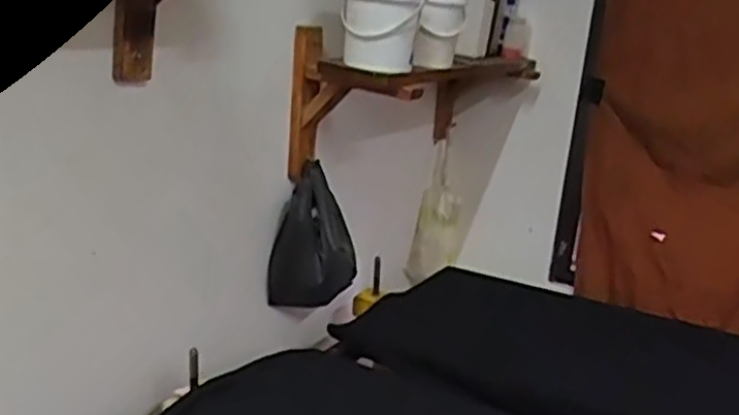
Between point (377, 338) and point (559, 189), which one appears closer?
point (377, 338)

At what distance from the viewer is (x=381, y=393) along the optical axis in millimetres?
1109

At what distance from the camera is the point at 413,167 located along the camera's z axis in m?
1.715

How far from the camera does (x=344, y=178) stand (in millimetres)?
1687

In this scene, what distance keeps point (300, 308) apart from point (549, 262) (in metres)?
0.651

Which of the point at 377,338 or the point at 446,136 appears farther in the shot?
the point at 446,136

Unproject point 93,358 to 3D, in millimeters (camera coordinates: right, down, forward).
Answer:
(-372, 204, 1041)

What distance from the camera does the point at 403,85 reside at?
1136 mm

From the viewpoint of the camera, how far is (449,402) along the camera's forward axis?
1.120 meters

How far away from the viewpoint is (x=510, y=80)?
159.2 cm

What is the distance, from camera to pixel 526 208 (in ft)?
5.655

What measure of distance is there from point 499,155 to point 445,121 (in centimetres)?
14.2

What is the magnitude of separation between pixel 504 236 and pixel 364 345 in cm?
59.3

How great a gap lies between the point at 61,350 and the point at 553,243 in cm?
109.4

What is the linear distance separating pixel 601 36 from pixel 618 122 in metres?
0.191

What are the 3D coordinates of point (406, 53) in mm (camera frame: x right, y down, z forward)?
(56, -234, 1173)

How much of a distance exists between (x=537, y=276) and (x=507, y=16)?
1.944ft

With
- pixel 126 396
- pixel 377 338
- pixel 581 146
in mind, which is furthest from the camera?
pixel 581 146

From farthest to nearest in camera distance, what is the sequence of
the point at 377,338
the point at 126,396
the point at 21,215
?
the point at 377,338, the point at 126,396, the point at 21,215

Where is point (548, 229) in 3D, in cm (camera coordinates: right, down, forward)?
(40.1, 5.0, 173.1)

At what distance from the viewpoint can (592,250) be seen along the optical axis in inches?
64.13

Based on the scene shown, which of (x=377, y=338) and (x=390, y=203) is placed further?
(x=390, y=203)

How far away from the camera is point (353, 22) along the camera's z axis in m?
1.141
